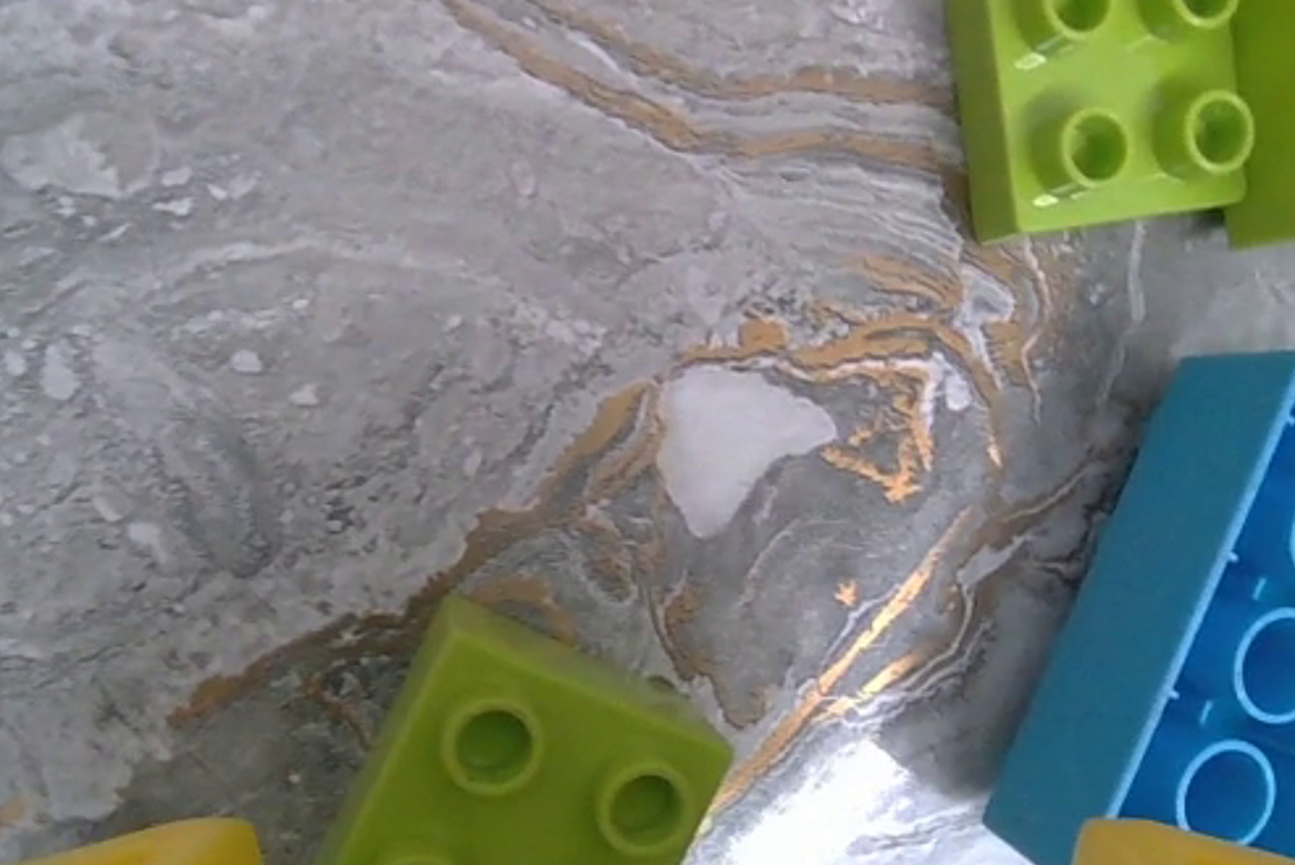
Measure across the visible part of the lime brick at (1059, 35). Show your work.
Physical size ≈ 3.0 cm
Edges: (953, 50), (1232, 13)
Size in the image = √((1232 - 953)² + (50 - 13)²) = 281 px
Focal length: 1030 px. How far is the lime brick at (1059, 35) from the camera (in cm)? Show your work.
Distance from the camera = focal length · physical size / size in the image = 1030 · 3.0 / 281 = 11.0 cm
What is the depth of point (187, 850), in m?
0.082
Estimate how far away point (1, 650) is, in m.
0.106
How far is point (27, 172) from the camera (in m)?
0.102
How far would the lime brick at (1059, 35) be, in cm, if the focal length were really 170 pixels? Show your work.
Distance from the camera = focal length · physical size / size in the image = 170 · 3.0 / 281 = 1.8 cm
